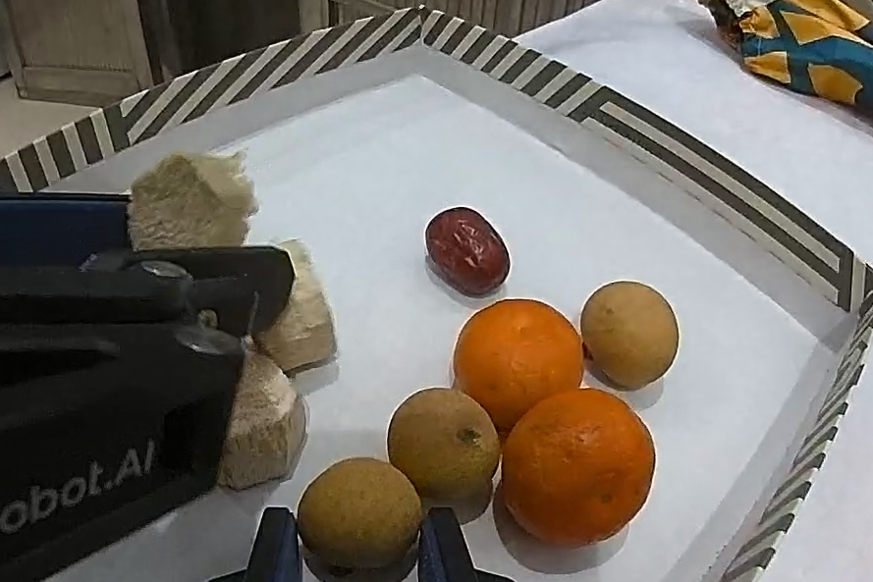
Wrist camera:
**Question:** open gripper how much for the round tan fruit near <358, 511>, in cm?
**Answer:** 2.5 cm.

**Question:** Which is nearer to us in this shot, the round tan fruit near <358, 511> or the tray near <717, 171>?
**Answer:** The round tan fruit.

